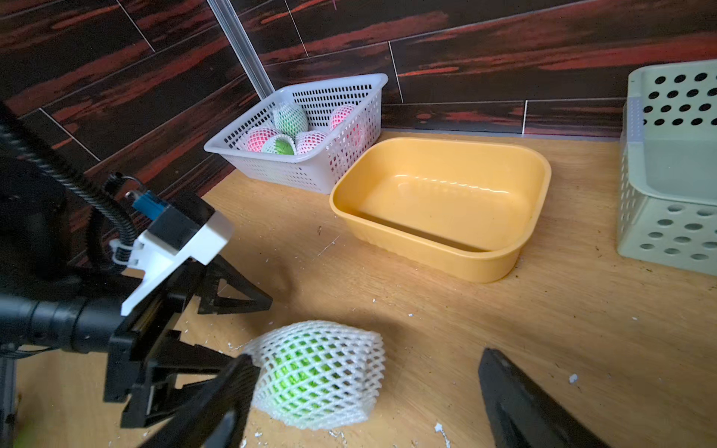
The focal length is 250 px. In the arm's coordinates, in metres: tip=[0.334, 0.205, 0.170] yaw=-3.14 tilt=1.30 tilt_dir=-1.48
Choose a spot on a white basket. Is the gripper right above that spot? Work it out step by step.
White basket: at (314, 170)
Going straight down, the gripper lands at: (423, 441)
Gap right in the image ≈ -0.111 m
Gap up in the image ≈ 0.306 m
Image right, in the arm's axes = (cos(yaw), sin(yaw)) = (cos(-3.14), sin(-3.14)) = (-1.000, -0.002)
Image up, in the arm's axes = (-sin(yaw), cos(yaw)) = (0.002, -1.000)
Move = gap right × image right + gap up × image up = -0.111 × (-1.000, -0.002) + 0.306 × (0.002, -1.000) = (0.112, -0.306) m
Goal = tip + move = (0.334, 0.205) + (0.112, -0.306) = (0.446, -0.101) m
Distance to move = √(0.112² + (-0.306)²) = 0.326 m
Lined up (within 0.02 m)? 0.326 ≥ 0.02, so no
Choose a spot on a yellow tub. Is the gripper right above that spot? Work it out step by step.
Yellow tub: at (444, 201)
Going straight down, the gripper lands at: (423, 441)
Gap right in the image ≈ 0.071 m
Gap up in the image ≈ 0.245 m
Image right, in the arm's axes = (cos(yaw), sin(yaw)) = (cos(-3.14), sin(-3.14)) = (-1.000, -0.002)
Image up, in the arm's axes = (-sin(yaw), cos(yaw)) = (0.002, -1.000)
Move = gap right × image right + gap up × image up = 0.071 × (-1.000, -0.002) + 0.245 × (0.002, -1.000) = (-0.071, -0.245) m
Goal = tip + move = (0.334, 0.205) + (-0.071, -0.245) = (0.263, -0.040) m
Distance to move = √((-0.071)² + (-0.245)²) = 0.255 m
Lined up (within 0.02 m)? 0.255 ≥ 0.02, so no
